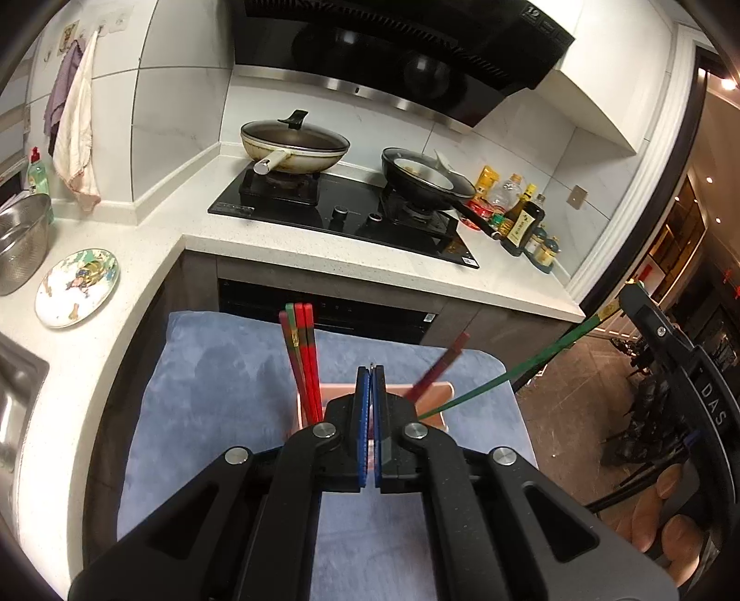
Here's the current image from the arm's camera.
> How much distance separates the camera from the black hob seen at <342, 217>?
The black hob seen at <342, 217> appears at a camera distance of 70.4 cm.
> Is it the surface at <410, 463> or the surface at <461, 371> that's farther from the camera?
For the surface at <410, 463> versus the surface at <461, 371>, the deeper object is the surface at <461, 371>.
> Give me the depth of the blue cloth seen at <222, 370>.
The scene depth at the blue cloth seen at <222, 370> is 39.5 cm.
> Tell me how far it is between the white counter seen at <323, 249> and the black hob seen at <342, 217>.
The vector from the white counter seen at <323, 249> to the black hob seen at <342, 217> has a length of 13.6 cm.
